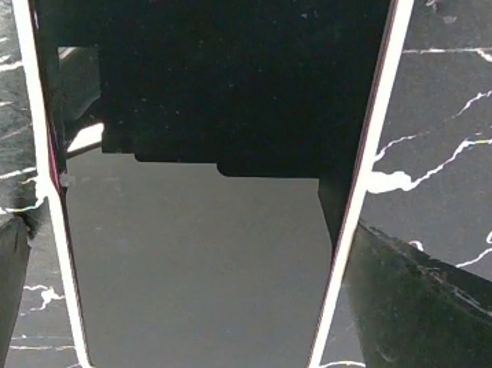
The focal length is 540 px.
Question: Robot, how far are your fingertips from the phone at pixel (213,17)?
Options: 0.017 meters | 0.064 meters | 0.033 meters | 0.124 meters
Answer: 0.064 meters

